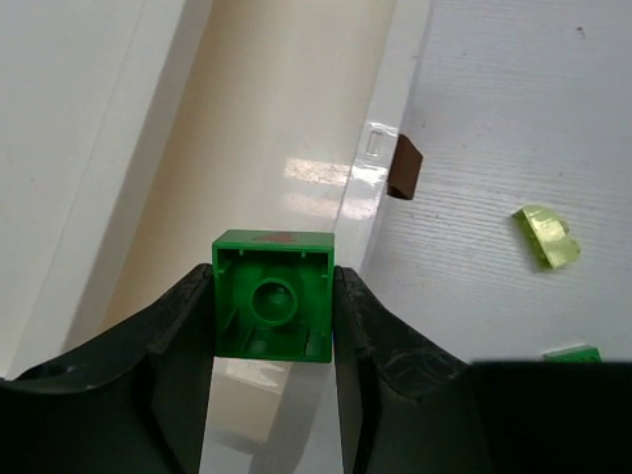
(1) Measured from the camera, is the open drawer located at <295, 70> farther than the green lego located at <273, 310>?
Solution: yes
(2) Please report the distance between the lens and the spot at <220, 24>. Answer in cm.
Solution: 26.7cm
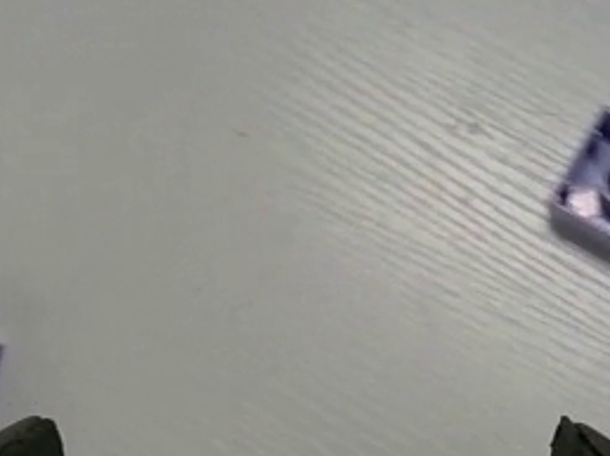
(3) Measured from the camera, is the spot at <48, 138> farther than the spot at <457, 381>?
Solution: yes
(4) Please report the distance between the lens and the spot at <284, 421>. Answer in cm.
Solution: 28.6cm
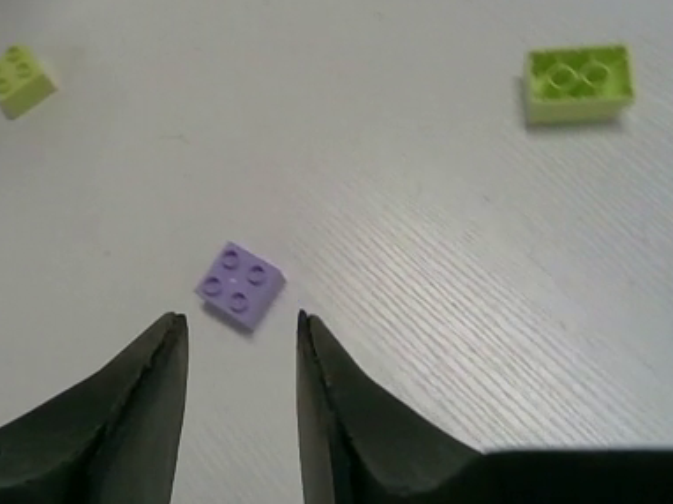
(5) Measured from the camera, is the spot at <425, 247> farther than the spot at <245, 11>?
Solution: no
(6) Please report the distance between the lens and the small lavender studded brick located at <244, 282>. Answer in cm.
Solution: 33.6cm
